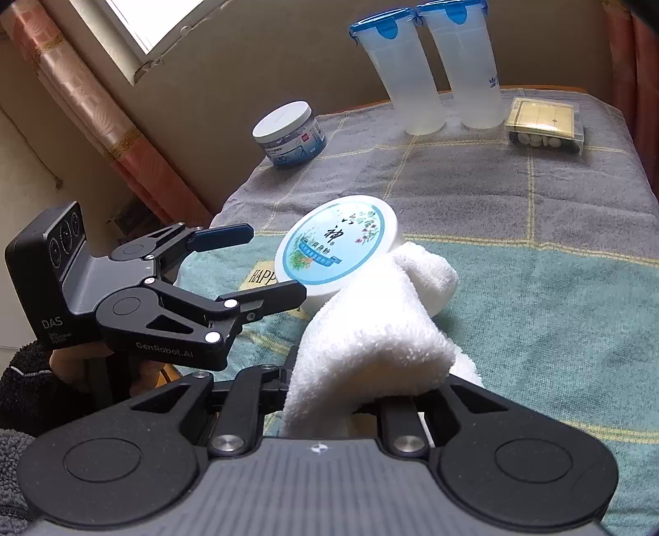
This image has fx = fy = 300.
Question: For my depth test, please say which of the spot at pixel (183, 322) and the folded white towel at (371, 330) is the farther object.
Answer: spot at pixel (183, 322)

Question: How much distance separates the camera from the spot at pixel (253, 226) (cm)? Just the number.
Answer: 40.7

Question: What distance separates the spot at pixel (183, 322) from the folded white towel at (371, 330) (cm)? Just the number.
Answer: 10.7

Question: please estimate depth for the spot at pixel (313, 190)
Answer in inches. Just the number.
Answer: 15.3

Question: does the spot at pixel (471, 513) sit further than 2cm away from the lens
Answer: yes

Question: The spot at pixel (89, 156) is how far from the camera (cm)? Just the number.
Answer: 119.2

